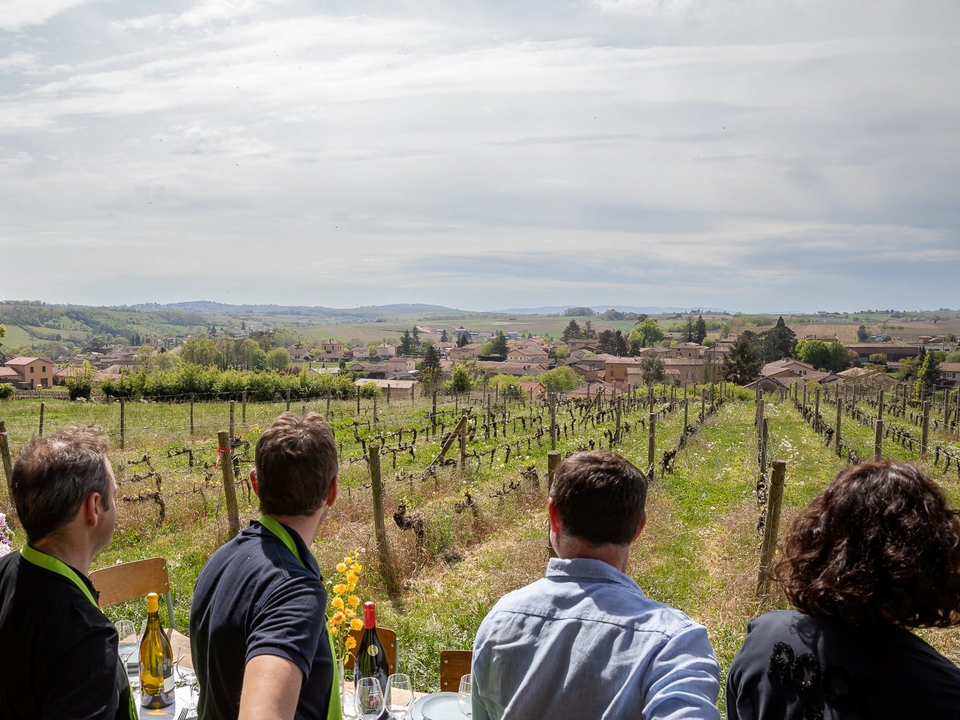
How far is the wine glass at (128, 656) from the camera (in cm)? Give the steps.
Edge pixels: (125, 620), (134, 685)
True span ≈ 30.6 cm
Span in the image = √((134 − 125)² + (685 − 620)²) = 66 px
Focal length ≈ 670 px
Distance = focal length × true span ÷ span in the image = 670 × 30.6 ÷ 66 = 310.6 cm
